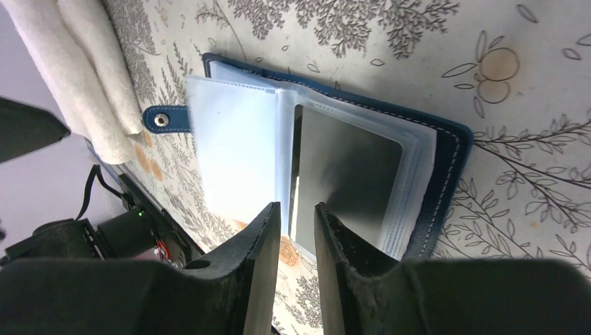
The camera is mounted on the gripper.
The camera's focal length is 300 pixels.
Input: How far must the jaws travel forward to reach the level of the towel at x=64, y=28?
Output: 18.4 centimeters
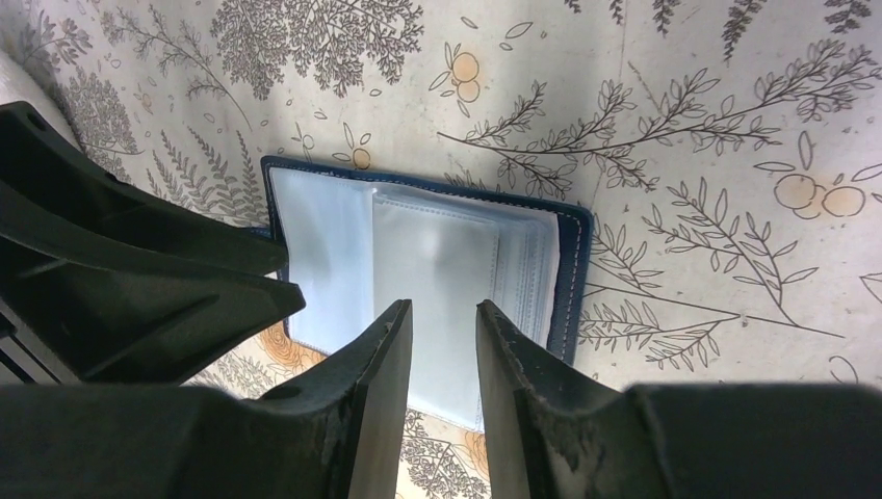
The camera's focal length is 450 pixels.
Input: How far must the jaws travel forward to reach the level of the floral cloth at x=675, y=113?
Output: 3.1 centimeters
